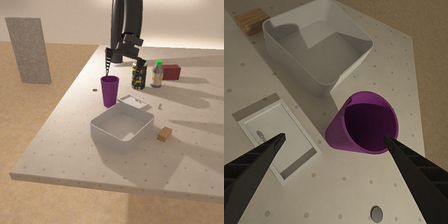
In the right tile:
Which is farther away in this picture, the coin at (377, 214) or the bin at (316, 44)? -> The bin
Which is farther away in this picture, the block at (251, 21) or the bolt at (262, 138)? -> The block
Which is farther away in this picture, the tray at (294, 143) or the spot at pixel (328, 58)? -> The spot at pixel (328, 58)
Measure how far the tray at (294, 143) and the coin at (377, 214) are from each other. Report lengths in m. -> Roughly 0.185 metres
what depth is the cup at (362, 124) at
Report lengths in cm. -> Roughly 21.1 centimetres
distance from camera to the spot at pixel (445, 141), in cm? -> Roughly 161.3 centimetres
